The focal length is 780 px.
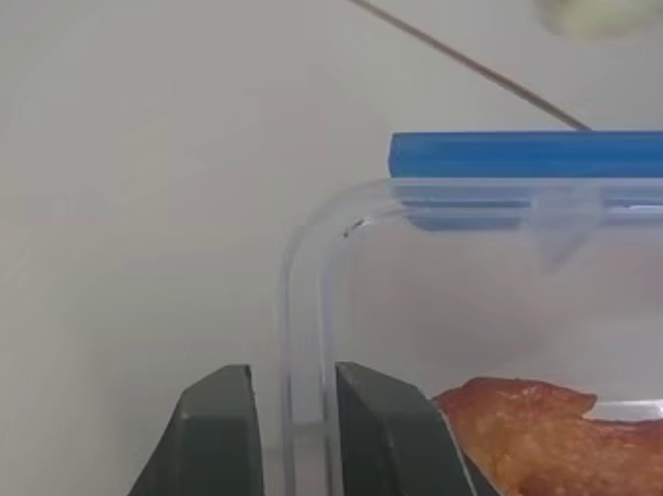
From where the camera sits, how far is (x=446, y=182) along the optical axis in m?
0.113

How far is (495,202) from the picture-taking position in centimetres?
11.6

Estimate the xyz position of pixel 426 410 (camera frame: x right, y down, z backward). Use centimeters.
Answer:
(1.0, 1.7, -8.0)

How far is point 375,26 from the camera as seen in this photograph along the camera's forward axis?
244 millimetres

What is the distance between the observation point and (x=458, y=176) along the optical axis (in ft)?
0.378

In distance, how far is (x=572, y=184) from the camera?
11.8 cm

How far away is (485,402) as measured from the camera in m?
0.121

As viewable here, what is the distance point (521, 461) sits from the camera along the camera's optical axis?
0.386ft

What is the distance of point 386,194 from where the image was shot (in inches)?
4.52

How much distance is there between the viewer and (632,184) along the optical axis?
0.118 meters
